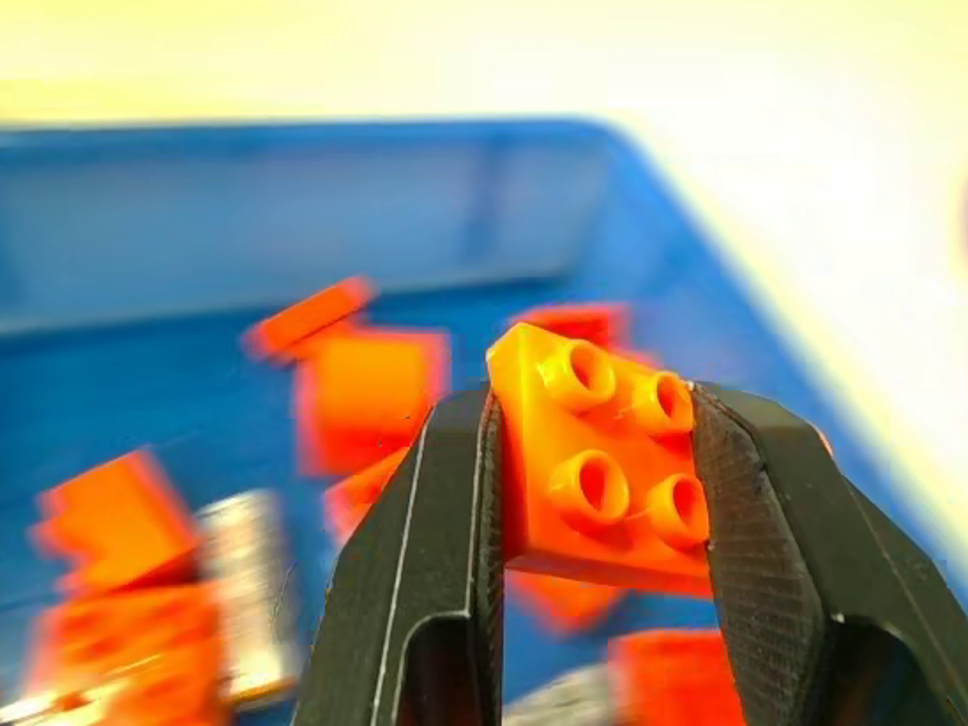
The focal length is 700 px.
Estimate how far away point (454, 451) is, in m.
0.076
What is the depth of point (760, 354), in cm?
18.6
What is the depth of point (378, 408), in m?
0.181
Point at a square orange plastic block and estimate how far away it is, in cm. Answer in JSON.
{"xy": [603, 493], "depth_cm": 8.6}
